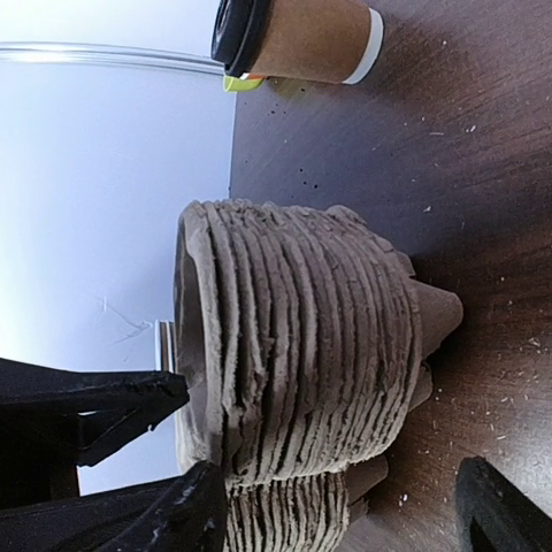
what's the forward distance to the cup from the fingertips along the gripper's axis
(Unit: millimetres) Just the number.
194
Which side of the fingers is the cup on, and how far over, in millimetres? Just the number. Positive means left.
+7
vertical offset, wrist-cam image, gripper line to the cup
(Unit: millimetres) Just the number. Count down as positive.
-136
